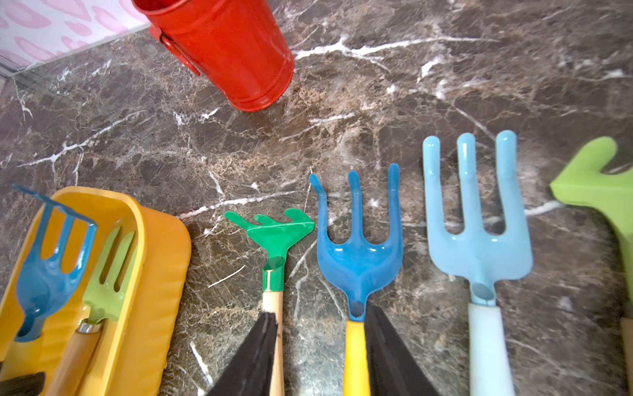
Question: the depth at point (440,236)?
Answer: 17.3 centimetres

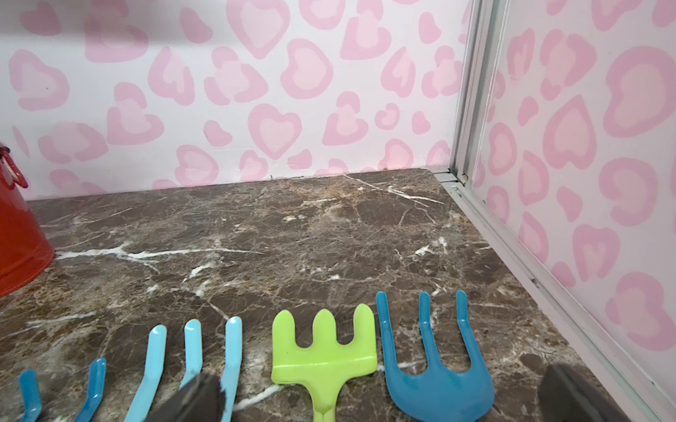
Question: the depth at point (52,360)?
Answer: 25.7 centimetres

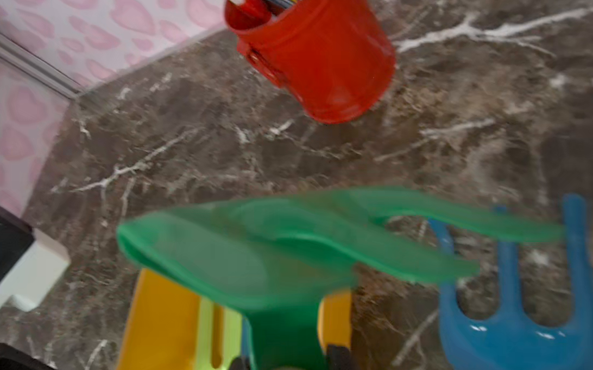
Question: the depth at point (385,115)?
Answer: 29.8 centimetres

